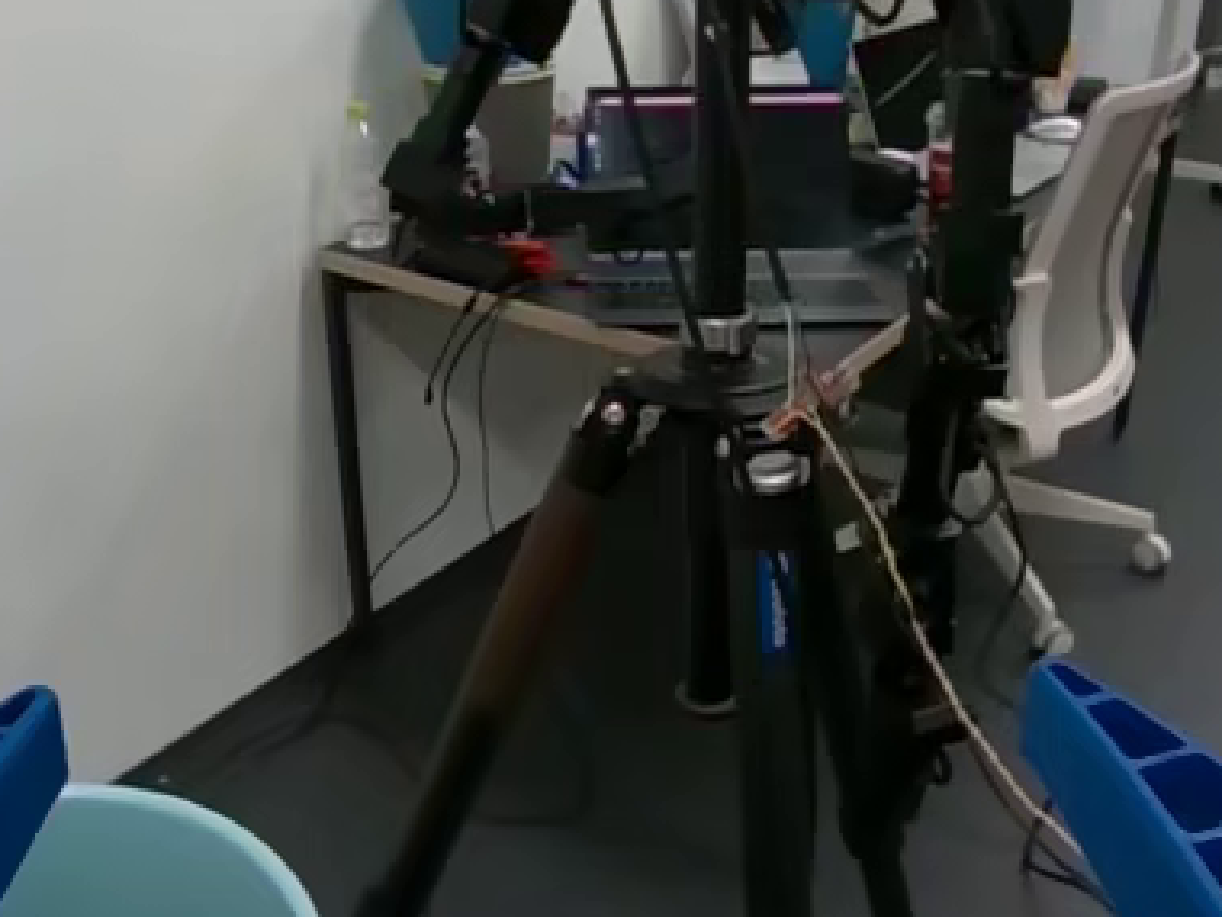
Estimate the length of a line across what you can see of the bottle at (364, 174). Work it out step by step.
Physical span ≈ 21.4 cm
Opposite edges: (364, 101), (364, 249)
Span in pixels = 249 − 101 = 148 px
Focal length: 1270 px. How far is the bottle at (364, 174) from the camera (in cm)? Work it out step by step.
Distance from the camera = focal length × physical span ÷ span in pixels = 1270 × 21.4 ÷ 148 = 183.6 cm
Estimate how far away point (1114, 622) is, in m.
2.123
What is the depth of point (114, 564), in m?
1.705
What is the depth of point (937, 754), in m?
0.761
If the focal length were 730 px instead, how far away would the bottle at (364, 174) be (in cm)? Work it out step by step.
Distance from the camera = focal length × physical span ÷ span in pixels = 730 × 21.4 ÷ 148 = 105.6 cm
